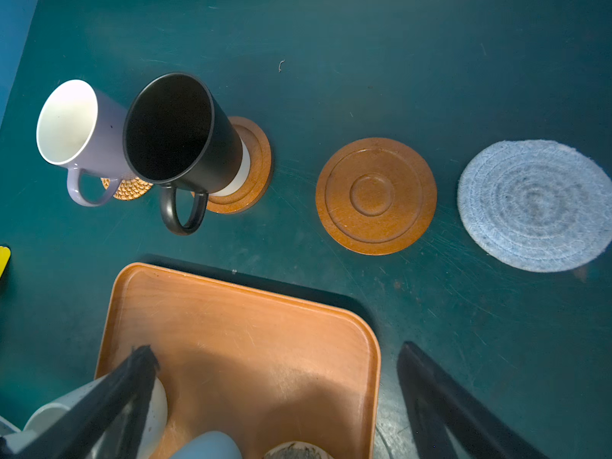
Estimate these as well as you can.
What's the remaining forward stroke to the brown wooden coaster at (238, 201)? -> about 8.1 in
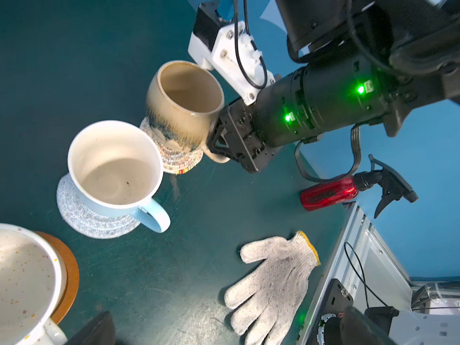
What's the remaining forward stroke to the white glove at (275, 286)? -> about 8.6 in
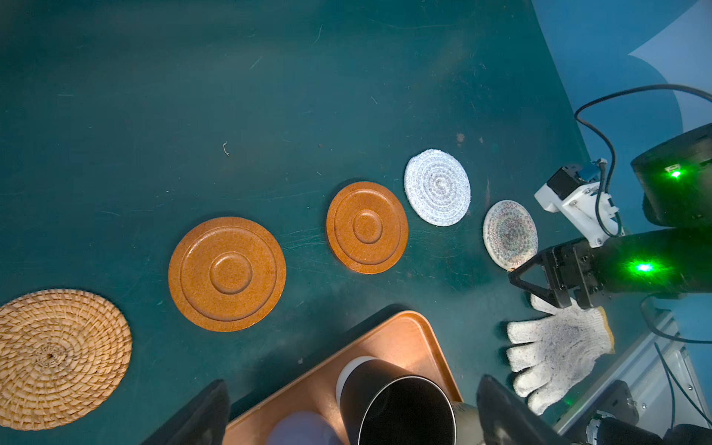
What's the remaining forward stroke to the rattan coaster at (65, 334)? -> about 3.9 in
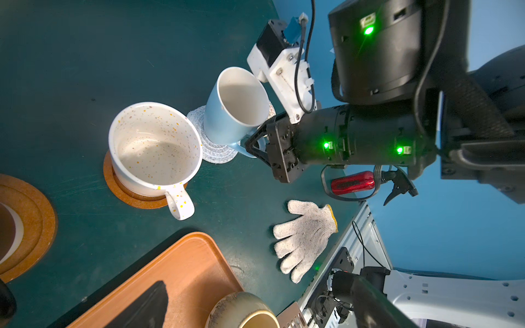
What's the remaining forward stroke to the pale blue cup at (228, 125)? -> about 7.8 in
